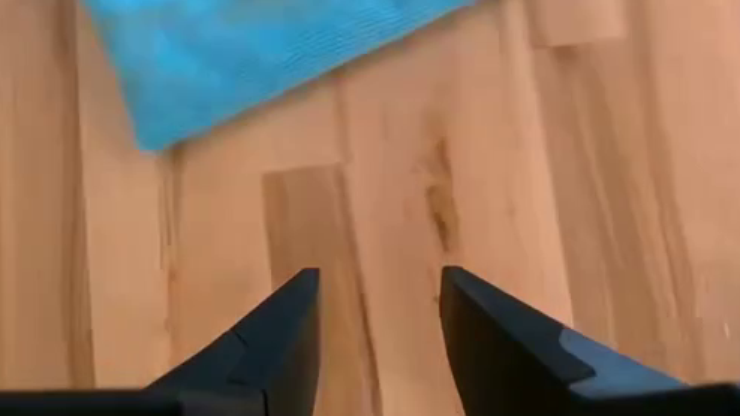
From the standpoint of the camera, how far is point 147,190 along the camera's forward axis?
0.227 m

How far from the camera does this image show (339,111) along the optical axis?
0.755ft

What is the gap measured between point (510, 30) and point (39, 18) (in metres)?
0.236

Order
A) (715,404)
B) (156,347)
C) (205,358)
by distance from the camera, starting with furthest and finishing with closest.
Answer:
(156,347) → (205,358) → (715,404)

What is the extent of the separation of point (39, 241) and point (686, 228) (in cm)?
30.1

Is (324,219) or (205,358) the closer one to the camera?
(205,358)

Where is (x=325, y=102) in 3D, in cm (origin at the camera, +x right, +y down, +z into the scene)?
(-2.1, -5.0, 23.1)

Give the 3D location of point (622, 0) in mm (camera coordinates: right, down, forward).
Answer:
(118, -98, 234)

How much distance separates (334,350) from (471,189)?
3.79 inches

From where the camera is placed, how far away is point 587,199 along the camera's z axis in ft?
0.740

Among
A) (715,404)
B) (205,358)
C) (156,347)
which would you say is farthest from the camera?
(156,347)

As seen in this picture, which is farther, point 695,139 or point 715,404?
point 695,139

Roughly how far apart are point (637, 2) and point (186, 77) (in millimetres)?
212

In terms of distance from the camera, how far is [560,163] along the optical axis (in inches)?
8.95

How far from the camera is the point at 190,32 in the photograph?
215 millimetres

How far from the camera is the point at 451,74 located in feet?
0.760

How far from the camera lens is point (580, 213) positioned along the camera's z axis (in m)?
0.225

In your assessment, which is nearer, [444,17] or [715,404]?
[715,404]

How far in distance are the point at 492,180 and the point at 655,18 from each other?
0.355ft

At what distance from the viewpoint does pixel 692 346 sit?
0.219 m

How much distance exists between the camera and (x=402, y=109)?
23.0 cm

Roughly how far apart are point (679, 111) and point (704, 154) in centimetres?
2.2

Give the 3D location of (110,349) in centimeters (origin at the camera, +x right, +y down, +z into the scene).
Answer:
(-12.2, 6.7, 22.0)
